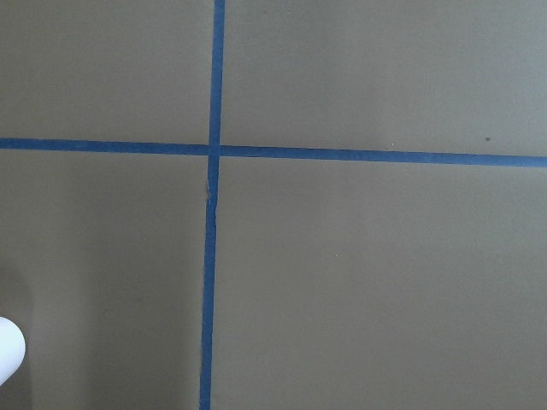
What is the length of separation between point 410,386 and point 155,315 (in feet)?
0.80

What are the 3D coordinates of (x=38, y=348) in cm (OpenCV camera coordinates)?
(-21.1, 12.9, 35.1)

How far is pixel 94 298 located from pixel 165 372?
9.2cm

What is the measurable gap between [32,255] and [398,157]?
34.6 cm

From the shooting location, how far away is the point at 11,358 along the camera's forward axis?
1.060 ft

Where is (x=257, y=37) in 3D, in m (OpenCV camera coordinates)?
(-0.016, -0.155, 0.366)

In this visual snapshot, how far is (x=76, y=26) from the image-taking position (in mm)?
358

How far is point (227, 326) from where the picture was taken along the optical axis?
0.36 m

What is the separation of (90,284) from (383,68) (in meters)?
0.34

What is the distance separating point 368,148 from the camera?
370mm

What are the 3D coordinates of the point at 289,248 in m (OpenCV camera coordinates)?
(0.014, 0.042, 0.364)

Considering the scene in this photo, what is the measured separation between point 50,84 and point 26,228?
0.430 feet

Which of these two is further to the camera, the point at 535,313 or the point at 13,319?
the point at 535,313

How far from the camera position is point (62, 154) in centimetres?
35.5

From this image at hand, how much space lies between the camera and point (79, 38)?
0.36 meters

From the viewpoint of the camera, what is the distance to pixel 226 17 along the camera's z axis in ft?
1.20

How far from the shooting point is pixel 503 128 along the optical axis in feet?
1.24

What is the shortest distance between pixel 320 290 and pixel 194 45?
254 millimetres

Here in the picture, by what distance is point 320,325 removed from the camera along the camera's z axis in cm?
36.4
